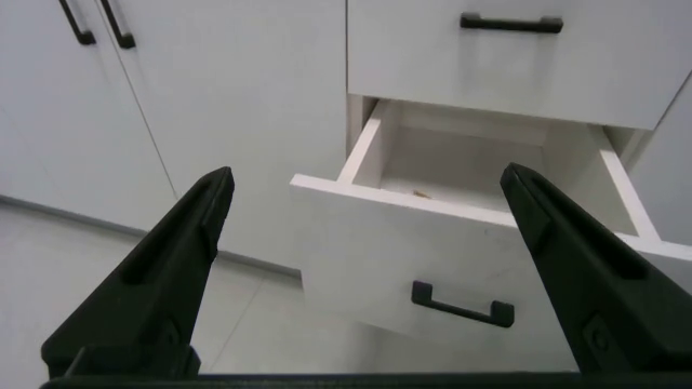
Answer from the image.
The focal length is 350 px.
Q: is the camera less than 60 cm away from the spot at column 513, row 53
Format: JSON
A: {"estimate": true}
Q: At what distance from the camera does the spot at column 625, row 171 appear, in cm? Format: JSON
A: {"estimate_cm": 45.1}
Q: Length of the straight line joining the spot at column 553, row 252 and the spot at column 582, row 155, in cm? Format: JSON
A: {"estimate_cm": 48.3}
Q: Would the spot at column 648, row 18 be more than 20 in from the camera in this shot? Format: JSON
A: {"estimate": false}
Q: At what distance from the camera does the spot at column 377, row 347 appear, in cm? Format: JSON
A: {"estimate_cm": 71.7}
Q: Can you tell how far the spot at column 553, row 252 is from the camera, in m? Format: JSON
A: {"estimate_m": 0.105}
